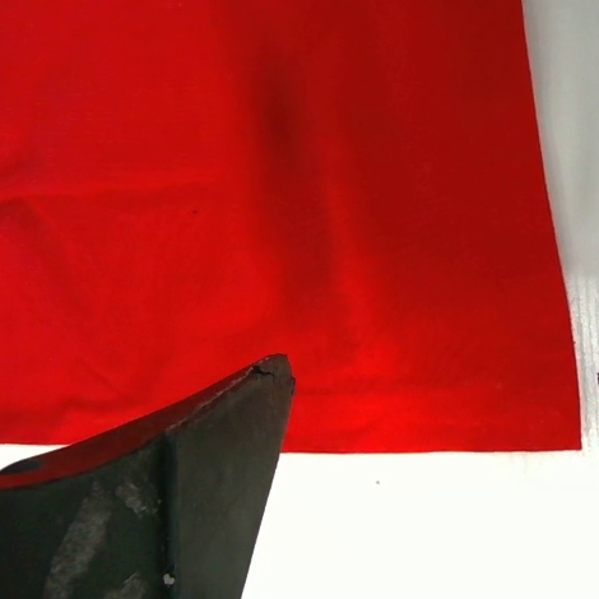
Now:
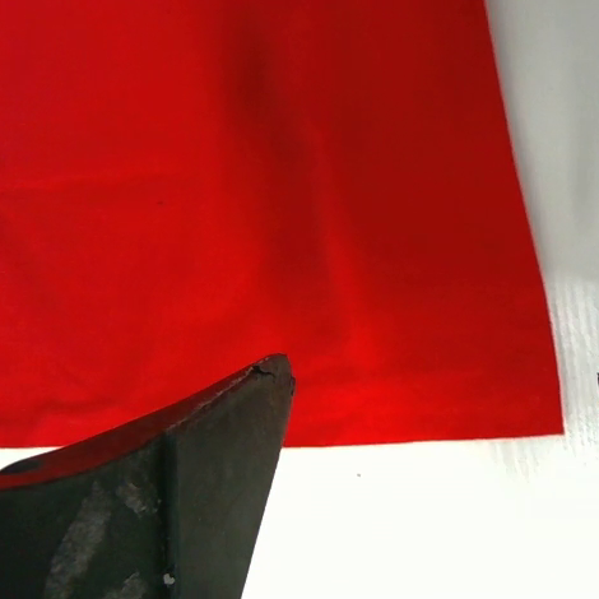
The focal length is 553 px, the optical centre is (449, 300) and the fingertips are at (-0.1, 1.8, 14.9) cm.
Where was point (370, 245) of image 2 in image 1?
[391, 254]
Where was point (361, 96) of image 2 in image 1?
[390, 105]
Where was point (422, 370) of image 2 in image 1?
[441, 380]
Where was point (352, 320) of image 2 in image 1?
[369, 329]
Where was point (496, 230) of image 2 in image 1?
[520, 234]
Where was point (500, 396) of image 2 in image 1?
[520, 408]
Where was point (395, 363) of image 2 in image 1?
[411, 372]
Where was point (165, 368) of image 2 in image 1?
[187, 372]
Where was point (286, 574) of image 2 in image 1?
[295, 577]
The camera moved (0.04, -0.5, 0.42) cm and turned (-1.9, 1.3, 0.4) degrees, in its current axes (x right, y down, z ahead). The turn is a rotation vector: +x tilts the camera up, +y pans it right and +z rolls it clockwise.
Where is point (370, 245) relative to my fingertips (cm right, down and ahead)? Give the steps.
Match in image 1: (391, 254)
Lens distortion: small
Without the rotation = (391, 254) rotated by (1.9, -1.3, -0.4) degrees = (378, 236)
Shift in y = 236 - 245 = -9 px, too small to triangulate
Estimated depth ~ 17.6 cm
Right of the camera = (x - centre x) * depth / focal length = (370 - 449) * 17.6 / 553 = -2.5 cm
Down from the camera = (y - centre y) * depth / focal length = (245 - 300) * 17.6 / 553 = -1.8 cm
From the fingertips = (right, down, depth) - fingertips = (-2.5, -1.8, 17.6) - (-0.1, 1.8, 14.9) = (-2.4, -3.6, 2.7) cm
Between the fingers? no
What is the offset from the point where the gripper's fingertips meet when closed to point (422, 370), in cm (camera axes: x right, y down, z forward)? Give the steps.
Match in image 1: (441, 380)
Lens distortion: small
Without the rotation = (441, 380) rotated by (1.9, -1.3, -0.4) degrees = (429, 361)
Shift in y = 361 - 370 = -9 px, too small to triangulate
Estimated depth ~ 19.4 cm
Right of the camera = (x - centre x) * depth / focal length = (422 - 449) * 19.4 / 553 = -0.9 cm
Down from the camera = (y - centre y) * depth / focal length = (370 - 300) * 19.4 / 553 = 2.5 cm
From the fingertips = (right, down, depth) - fingertips = (-0.9, 2.5, 19.4) - (-0.1, 1.8, 14.9) = (-0.8, 0.7, 4.5) cm
Between the fingers? no
